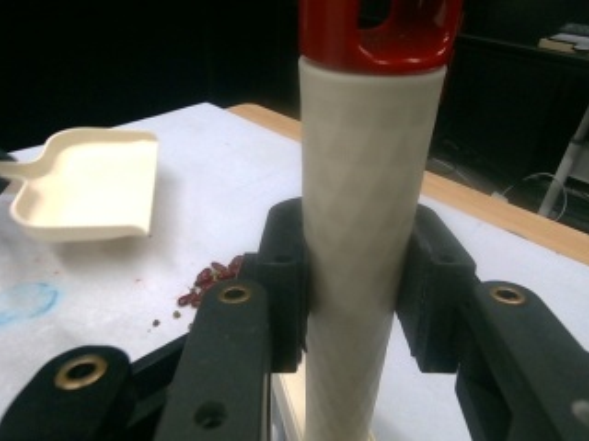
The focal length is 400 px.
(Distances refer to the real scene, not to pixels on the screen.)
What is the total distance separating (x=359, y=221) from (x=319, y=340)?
1.43 inches

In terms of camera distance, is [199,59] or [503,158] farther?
[503,158]

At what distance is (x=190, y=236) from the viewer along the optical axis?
404mm

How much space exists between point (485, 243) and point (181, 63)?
1288mm

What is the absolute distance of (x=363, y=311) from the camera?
0.290 ft

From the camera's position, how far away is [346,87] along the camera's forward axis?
64 millimetres

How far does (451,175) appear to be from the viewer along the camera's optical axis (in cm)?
188.9

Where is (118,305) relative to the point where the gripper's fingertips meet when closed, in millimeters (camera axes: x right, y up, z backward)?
(-155, -62, -216)

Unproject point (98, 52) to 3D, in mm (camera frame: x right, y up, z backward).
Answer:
(-566, 488, -1184)

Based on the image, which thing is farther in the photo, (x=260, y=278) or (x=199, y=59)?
(x=199, y=59)

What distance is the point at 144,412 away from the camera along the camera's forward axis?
0.062 metres

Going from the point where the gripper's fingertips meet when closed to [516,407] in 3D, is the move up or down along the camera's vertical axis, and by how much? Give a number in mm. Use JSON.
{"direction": "down", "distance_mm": 19}

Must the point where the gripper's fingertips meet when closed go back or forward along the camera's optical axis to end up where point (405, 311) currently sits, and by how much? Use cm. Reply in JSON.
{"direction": "back", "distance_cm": 2.5}

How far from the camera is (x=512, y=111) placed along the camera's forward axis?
5.170 feet

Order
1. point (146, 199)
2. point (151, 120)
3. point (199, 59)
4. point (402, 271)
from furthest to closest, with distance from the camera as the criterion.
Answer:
point (199, 59), point (151, 120), point (146, 199), point (402, 271)

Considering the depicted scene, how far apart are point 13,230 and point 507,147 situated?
1.735 m

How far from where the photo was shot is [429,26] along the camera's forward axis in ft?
0.207

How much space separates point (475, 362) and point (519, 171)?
5.930 feet

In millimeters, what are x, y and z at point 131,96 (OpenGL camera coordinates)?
(-523, 401, -1315)

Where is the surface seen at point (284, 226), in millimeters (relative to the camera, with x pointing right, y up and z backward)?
(-2, -1, -91)

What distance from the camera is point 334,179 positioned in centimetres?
7.4

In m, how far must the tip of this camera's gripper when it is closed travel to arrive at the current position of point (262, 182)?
0.391

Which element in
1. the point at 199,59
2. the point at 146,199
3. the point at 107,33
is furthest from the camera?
the point at 199,59

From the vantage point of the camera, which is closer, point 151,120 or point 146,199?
point 146,199

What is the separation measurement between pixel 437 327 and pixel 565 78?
5.477ft

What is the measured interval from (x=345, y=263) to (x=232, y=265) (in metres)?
0.295

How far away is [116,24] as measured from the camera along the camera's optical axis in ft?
3.905
